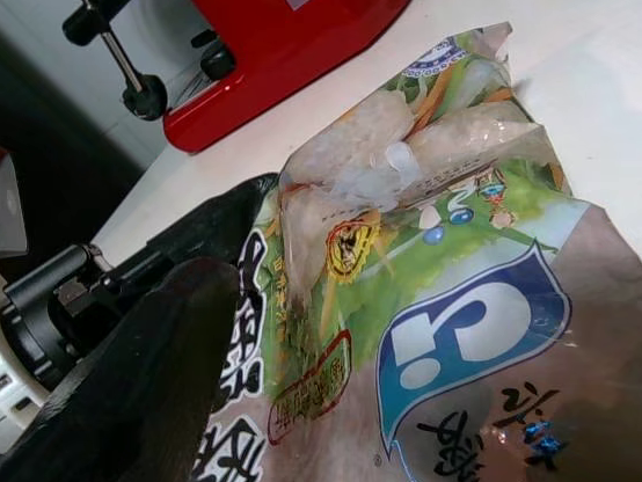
<question>Less than 70 cm between the lens and the point at (235, 48)?
A. Yes
B. No</question>
<answer>A</answer>
<question>Quick one: the point at (257, 138) or the point at (577, 417), which is farther out from the camera?
A. the point at (577, 417)
B. the point at (257, 138)</question>
<answer>B</answer>
<question>How far is the point at (155, 108) located from the point at (314, 28)?
A. 13 cm
B. 20 cm</question>
<answer>B</answer>
<question>How far does the camera sit from the point at (155, 108)?
A. 47 cm
B. 14 cm
C. 26 cm</question>
<answer>A</answer>
